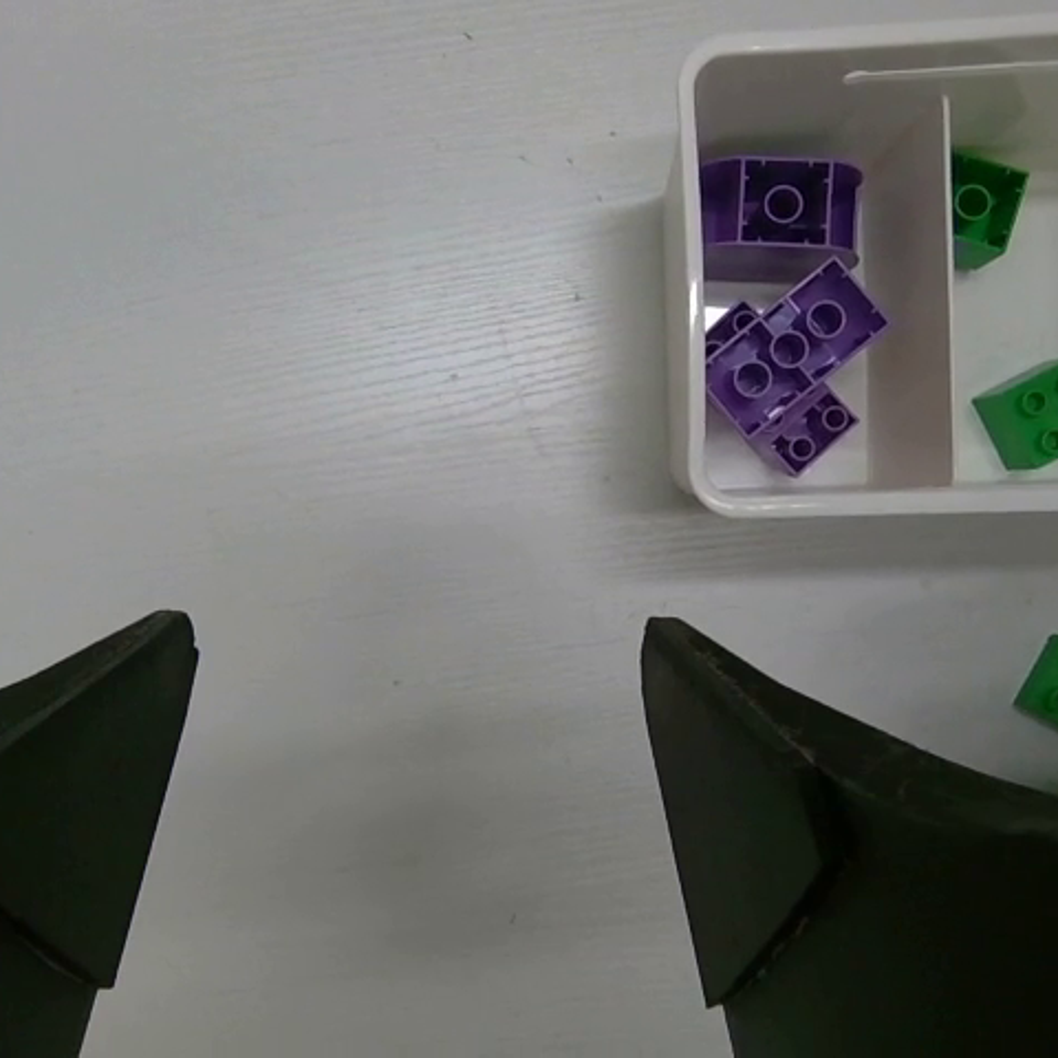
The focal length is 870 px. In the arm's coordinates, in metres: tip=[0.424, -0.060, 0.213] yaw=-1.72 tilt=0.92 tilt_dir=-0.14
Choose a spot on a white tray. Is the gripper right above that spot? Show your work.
White tray: pixel (1056, 98)
Where the gripper would land: (437, 596)
Gap right in the picture ≈ 0.204 m
Gap up in the picture ≈ 0.166 m
Picture right, in the arm's axes = (cos(yaw), sin(yaw)) = (cos(-1.72), sin(-1.72)) = (-0.149, -0.989)
Picture up, in the arm's axes = (-sin(yaw), cos(yaw)) = (0.989, -0.149)
Move = gap right × picture right + gap up × picture up = 0.204 × (-0.149, -0.989) + 0.166 × (0.989, -0.149) = (0.134, -0.226) m
Target = tip + move = (0.424, -0.060) + (0.134, -0.226) = (0.558, -0.286) m
Distance to move = √(0.134² + (-0.226)²) = 0.263 m
Lined up (within 0.02 m)? 0.263 ≥ 0.02, so no
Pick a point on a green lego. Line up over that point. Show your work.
Green lego: pixel (1045, 413)
Where the gripper would land: (437, 596)
Gap right in the picture ≈ 0.225 m
Gap up in the picture ≈ 0.069 m
Picture right, in the arm's axes = (cos(yaw), sin(yaw)) = (cos(-1.72), sin(-1.72)) = (-0.149, -0.989)
Picture up, in the arm's axes = (-sin(yaw), cos(yaw)) = (0.989, -0.149)
Move = gap right × picture right + gap up × picture up = 0.225 × (-0.149, -0.989) + 0.069 × (0.989, -0.149) = (0.035, -0.233) m
Target = tip + move = (0.424, -0.060) + (0.035, -0.233) = (0.459, -0.293) m
Distance to move = √(0.035² + (-0.233)²) = 0.236 m
Lined up to begin with (within 0.02 m)? 0.236 ≥ 0.02, so no
